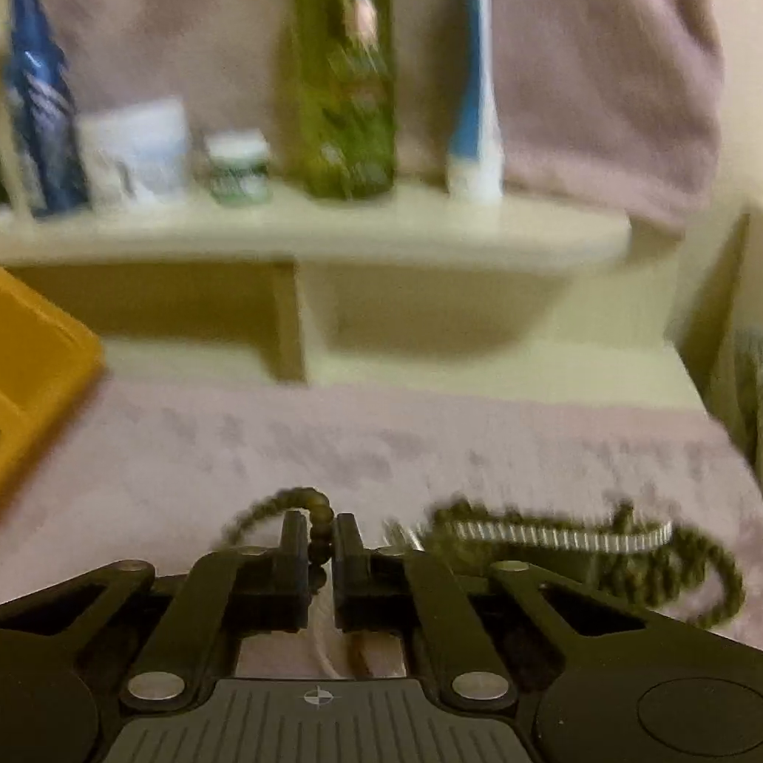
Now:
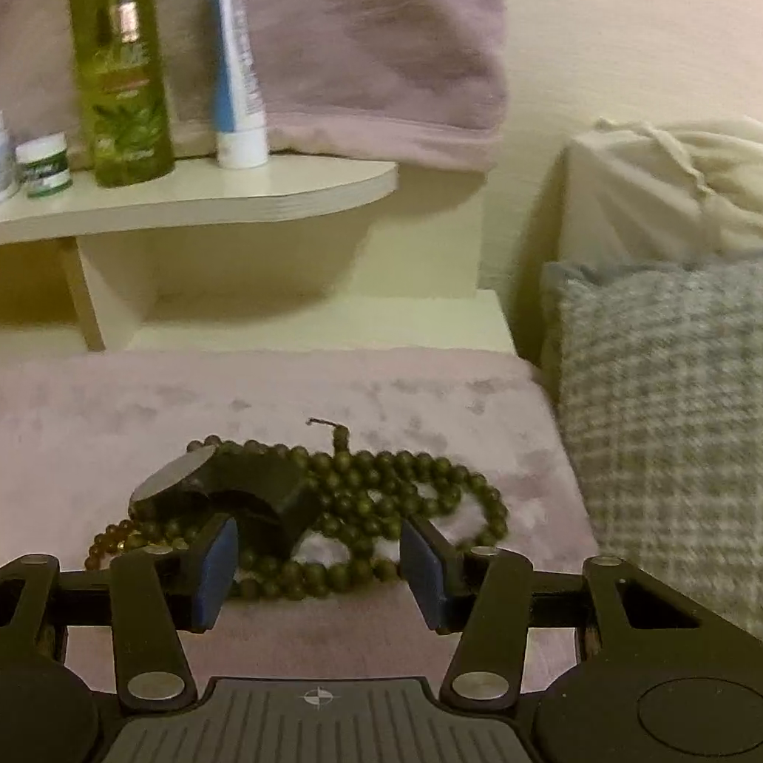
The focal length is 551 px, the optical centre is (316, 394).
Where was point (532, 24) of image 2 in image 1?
[732, 84]
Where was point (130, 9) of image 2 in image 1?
[369, 8]
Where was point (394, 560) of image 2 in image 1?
hidden
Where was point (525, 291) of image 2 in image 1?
[696, 346]
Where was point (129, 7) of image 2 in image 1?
[367, 5]
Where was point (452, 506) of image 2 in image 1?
[700, 575]
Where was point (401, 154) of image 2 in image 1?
[624, 205]
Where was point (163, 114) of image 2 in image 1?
[391, 129]
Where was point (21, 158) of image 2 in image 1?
[212, 154]
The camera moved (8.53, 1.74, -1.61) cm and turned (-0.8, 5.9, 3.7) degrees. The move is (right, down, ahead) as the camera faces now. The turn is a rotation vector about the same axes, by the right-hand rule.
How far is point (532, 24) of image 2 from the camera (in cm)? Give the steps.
Match in image 1: (732, 84)
Lens distortion: too large to triangulate
Depth by eye ≈ 25.8 cm
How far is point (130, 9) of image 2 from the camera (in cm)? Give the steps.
Match in image 1: (369, 8)
Lens distortion: too large to triangulate
Depth by eye ≈ 21.4 cm
